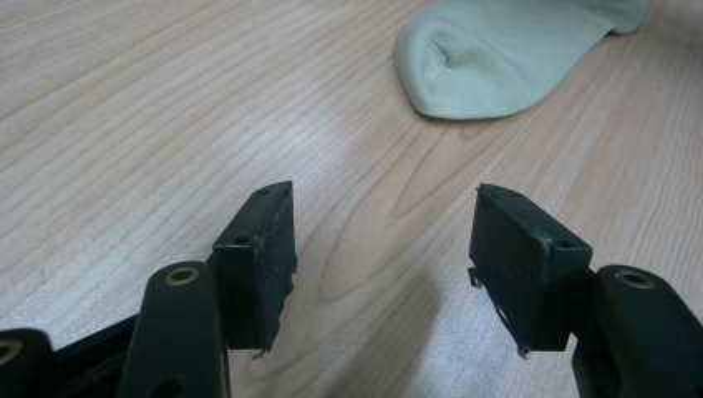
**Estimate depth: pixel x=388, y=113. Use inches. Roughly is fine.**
Approximately 6 inches.

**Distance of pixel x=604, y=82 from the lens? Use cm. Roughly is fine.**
Approximately 19 centimetres.

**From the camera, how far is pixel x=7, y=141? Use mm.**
Approximately 115 millimetres.

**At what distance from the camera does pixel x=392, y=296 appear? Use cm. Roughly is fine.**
Approximately 11 centimetres.

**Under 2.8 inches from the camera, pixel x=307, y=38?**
No.

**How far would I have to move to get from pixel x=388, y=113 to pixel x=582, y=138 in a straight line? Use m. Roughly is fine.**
Approximately 0.09 metres.

